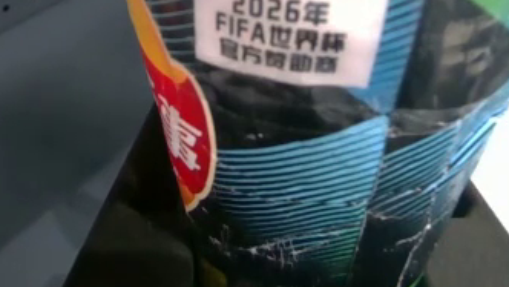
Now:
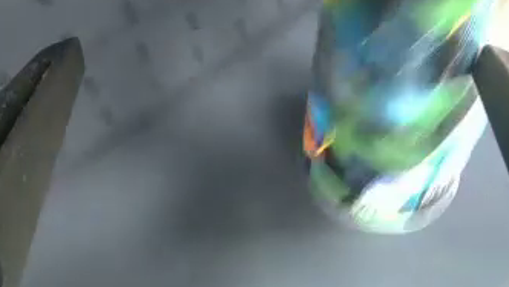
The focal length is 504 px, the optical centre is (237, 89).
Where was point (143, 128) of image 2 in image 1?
out of view
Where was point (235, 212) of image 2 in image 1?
out of view
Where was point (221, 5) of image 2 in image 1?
out of view
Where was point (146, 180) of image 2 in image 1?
out of view
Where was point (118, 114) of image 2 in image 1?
out of view
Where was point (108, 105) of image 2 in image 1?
out of view
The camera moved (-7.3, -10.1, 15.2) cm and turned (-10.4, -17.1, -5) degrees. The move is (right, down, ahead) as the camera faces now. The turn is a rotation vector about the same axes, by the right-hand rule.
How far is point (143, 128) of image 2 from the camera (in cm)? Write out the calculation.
Same point in image 1: out of view, so can't triangulate
Estimated depth ≈ 22.5 cm
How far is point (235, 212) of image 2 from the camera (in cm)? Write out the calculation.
Same point in image 1: out of view, so can't triangulate
Estimated depth ≈ 20.3 cm
